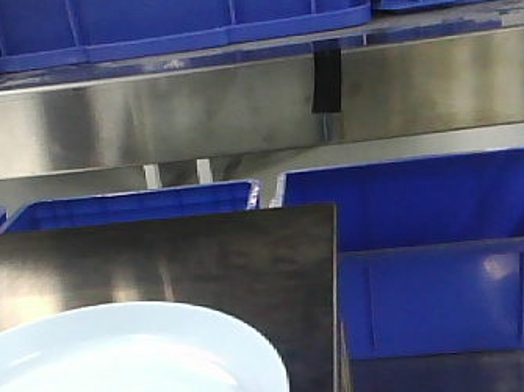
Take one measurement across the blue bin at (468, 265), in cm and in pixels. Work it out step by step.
True span ≈ 30.8 cm
Edges: (458, 155), (477, 350)
Span in pixels = sqrt((477 - 458)^2 + (350 - 155)^2) = 196 px
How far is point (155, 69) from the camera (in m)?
0.534
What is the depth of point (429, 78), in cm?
49.5
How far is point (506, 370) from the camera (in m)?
1.032
